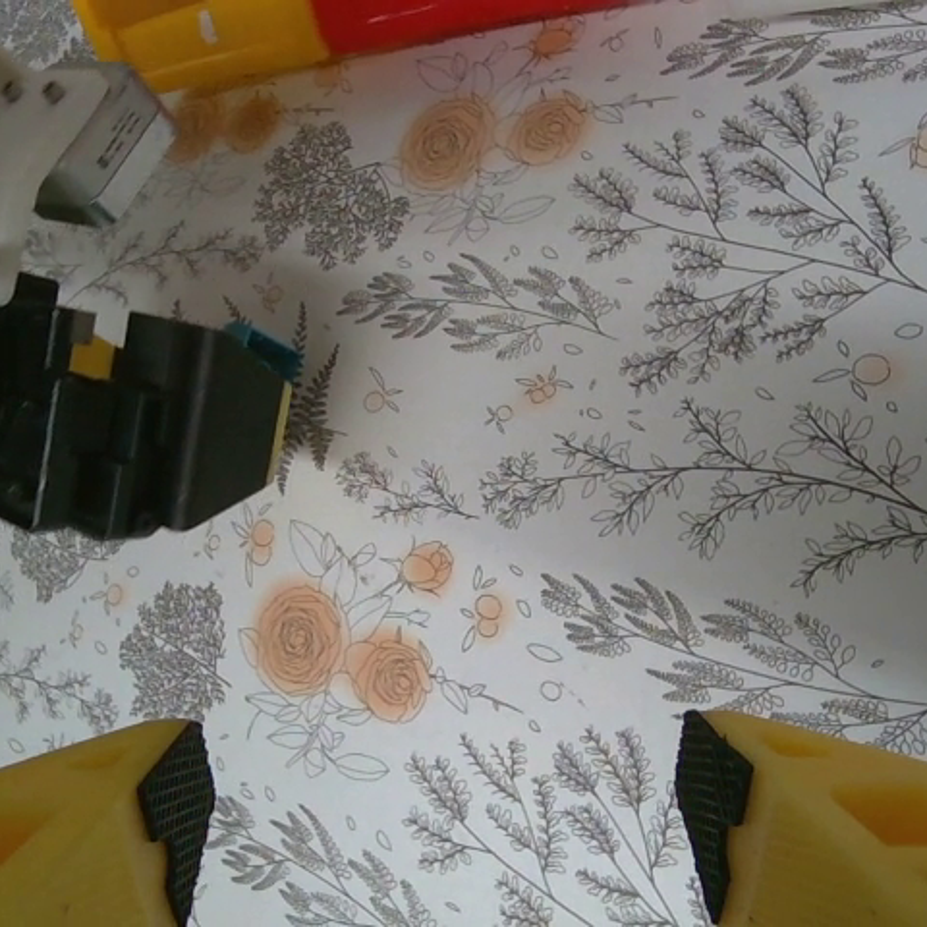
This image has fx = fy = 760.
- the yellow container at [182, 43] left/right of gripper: left
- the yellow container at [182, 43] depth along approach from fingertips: 29.3 centimetres
